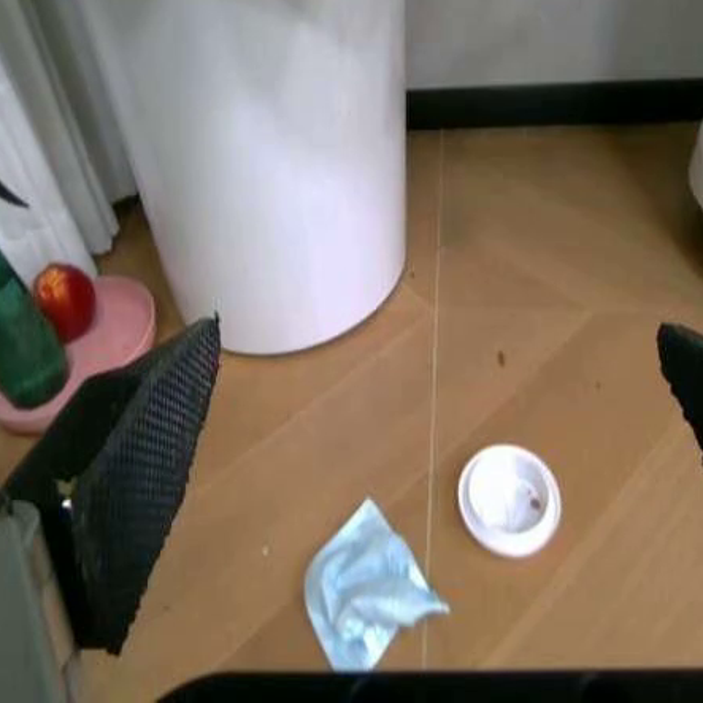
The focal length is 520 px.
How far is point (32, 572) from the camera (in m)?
0.06
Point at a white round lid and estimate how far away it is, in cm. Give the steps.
Location: (510, 500)
Endpoints: (474, 535), (544, 465)
Apparent size = √((544 - 474)² + (535 - 465)²) = 99 px
Actual size ≈ 10.5 cm
Depth = focal length · actual size / apparent size = 520 · 10.5 / 99 = 55.2 cm
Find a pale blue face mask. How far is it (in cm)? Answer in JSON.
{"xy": [365, 587], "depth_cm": 51.7}
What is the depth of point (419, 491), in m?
0.59
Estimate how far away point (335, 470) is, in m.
0.61
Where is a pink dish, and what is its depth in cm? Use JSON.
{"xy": [122, 334], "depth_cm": 75.2}
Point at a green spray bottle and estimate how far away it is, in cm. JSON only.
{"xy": [24, 353], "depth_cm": 64.4}
